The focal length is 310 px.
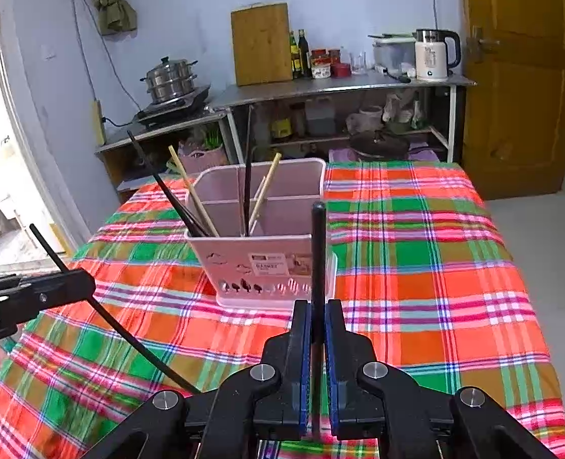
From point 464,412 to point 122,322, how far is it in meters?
0.419

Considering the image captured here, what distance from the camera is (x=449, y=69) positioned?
1090 millimetres

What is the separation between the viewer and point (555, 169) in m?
1.342

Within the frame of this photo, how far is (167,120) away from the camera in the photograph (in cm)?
132.6

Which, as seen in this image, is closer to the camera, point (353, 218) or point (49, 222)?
point (353, 218)

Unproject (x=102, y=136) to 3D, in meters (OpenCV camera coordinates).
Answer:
(-0.936, -0.473, 1.362)

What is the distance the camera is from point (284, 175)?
0.351m

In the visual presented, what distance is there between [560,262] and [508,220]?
0.393 m

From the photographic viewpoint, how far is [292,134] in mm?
1645

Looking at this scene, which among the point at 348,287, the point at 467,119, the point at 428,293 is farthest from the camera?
the point at 467,119

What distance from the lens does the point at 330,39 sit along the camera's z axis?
1.425 m

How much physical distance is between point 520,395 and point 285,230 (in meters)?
0.295

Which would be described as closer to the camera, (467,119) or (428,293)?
(428,293)

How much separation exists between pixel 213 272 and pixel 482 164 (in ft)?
5.245

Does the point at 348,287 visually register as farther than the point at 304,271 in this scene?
Yes

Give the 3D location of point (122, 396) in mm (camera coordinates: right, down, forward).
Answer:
(-187, 187, 285)

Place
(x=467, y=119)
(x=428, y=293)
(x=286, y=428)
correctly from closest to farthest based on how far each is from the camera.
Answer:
(x=286, y=428), (x=428, y=293), (x=467, y=119)

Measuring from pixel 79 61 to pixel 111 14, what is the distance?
39.0 cm

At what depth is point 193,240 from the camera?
0.314 metres

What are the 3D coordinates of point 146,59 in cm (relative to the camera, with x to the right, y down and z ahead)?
(-83.0, -99.9, 153.4)

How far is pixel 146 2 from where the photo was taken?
131.7cm

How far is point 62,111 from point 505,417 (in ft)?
5.335

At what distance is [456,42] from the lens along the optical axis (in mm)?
986
